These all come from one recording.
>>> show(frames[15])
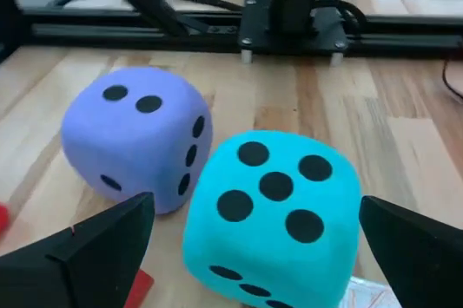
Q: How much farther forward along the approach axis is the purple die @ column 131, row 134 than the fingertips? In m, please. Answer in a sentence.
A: Depth-wise, along the approach, the purple die @ column 131, row 134 lies in front of the fingers by 0.06m.
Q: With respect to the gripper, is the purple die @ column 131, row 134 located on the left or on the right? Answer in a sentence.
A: From the hand's current position, the purple die @ column 131, row 134 is to the left.
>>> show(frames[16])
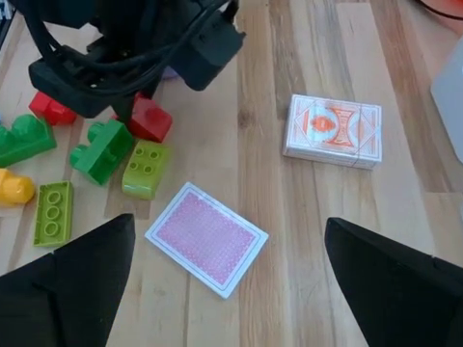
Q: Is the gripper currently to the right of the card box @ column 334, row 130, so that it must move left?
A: no
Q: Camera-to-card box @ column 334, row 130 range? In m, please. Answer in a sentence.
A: Seen from the camera, the card box @ column 334, row 130 lies at a depth of 0.31m.
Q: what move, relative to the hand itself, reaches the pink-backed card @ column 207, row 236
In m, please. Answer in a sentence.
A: I can touch the pink-backed card @ column 207, row 236 with my fingertips by moving 0.01m left, 0.09m down and 0.15m forward.
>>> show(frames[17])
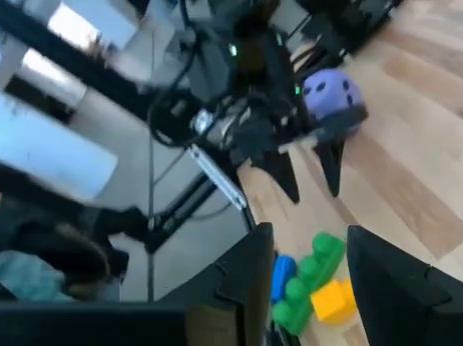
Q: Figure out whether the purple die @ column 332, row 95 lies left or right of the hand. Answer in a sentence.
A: With respect to the fingers, the purple die @ column 332, row 95 is located on the right.
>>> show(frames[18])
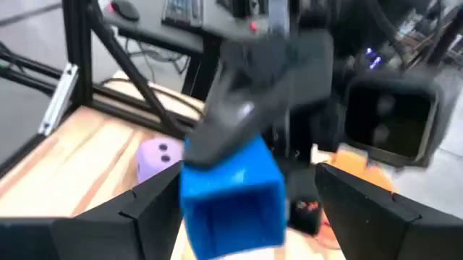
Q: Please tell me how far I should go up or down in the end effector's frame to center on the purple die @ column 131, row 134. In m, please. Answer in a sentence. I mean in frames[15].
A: In the end effector frame, the vertical misalignment between the approach axis and the purple die @ column 131, row 134 is 0.01m up.
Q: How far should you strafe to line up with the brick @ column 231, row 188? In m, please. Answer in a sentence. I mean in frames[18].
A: To be in line with the brick @ column 231, row 188, the fingertips should slide 0.01m left.
